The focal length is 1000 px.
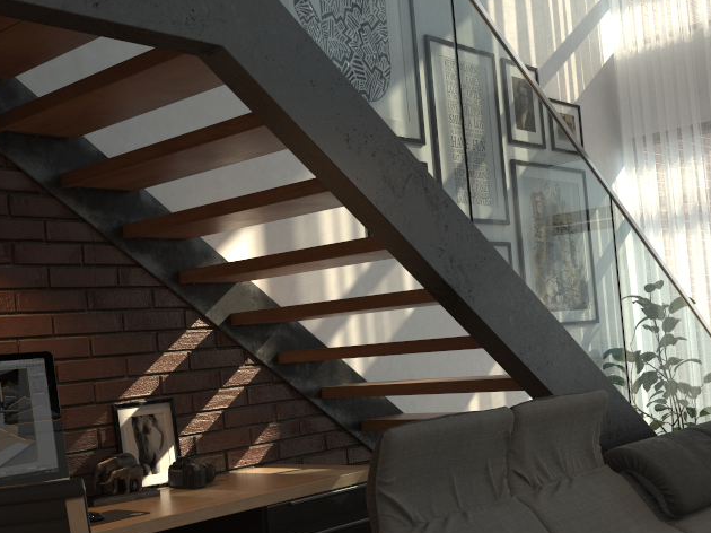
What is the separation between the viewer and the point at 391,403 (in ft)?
15.7

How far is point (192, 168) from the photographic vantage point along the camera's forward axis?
3423 mm

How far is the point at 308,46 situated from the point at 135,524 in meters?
1.47

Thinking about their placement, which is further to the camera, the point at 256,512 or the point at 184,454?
the point at 184,454

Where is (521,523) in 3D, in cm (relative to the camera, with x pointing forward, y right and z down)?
(300, 50, 78)

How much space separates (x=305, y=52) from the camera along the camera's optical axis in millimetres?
2821

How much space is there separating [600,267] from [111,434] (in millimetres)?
2048

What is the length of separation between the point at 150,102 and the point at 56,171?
0.58 metres

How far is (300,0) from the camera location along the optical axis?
2898 millimetres

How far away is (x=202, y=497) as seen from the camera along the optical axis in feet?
10.9

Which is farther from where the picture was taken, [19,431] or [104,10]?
[19,431]

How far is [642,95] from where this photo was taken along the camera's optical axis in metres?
6.79

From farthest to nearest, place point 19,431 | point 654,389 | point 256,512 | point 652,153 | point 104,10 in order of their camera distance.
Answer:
1. point 652,153
2. point 654,389
3. point 256,512
4. point 19,431
5. point 104,10

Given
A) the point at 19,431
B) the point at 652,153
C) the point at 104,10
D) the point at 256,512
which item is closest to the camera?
the point at 104,10

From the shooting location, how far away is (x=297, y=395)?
4347 mm

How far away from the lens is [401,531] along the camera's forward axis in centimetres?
271

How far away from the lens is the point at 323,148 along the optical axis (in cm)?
283

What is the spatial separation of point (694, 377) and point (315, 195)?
95.8 inches

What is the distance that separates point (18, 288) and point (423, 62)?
1.56 m

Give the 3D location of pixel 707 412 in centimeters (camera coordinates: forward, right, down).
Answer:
(476, 167, 69)

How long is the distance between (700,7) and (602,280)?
3.35m

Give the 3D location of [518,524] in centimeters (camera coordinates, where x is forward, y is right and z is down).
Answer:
(299, 49, 78)

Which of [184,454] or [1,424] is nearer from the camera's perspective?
[1,424]
